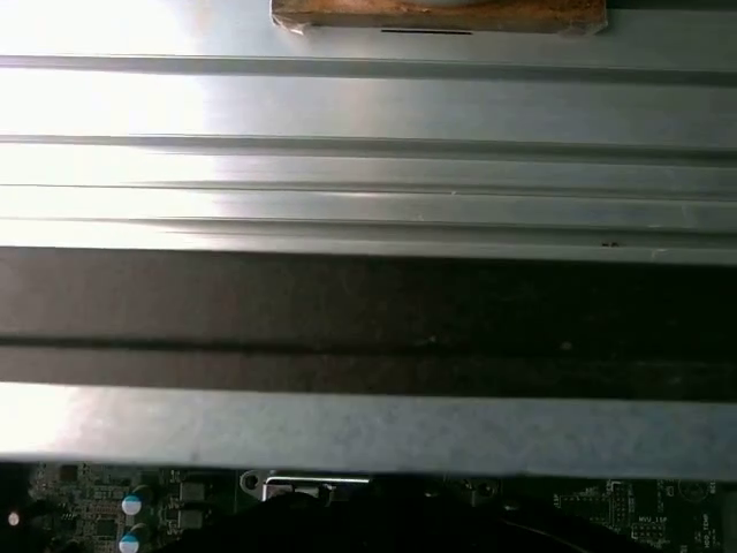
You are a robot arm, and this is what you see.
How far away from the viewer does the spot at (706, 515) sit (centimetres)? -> 18.2 centimetres
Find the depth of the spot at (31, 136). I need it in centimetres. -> 21.8 centimetres
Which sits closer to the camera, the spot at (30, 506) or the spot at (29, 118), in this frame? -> the spot at (30, 506)
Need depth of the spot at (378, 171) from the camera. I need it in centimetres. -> 21.8 centimetres
